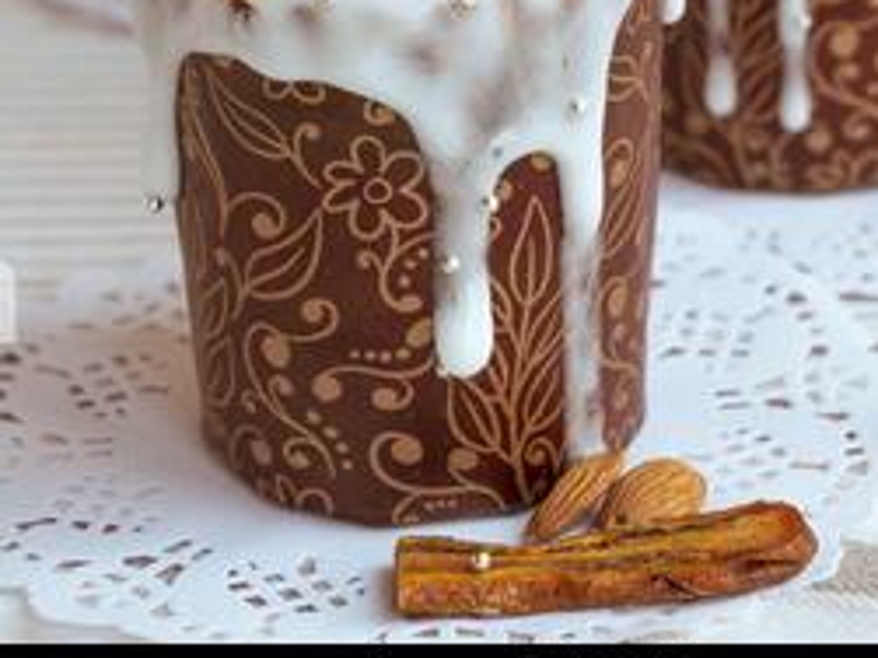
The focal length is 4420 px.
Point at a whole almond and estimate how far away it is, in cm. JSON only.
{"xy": [652, 495], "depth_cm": 76.7}
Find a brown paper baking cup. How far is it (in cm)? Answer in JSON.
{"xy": [369, 295], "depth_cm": 76.7}
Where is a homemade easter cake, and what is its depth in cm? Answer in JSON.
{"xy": [400, 120], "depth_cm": 75.5}
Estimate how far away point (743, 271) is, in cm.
86.5
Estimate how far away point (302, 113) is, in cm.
75.7
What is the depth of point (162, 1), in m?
0.774
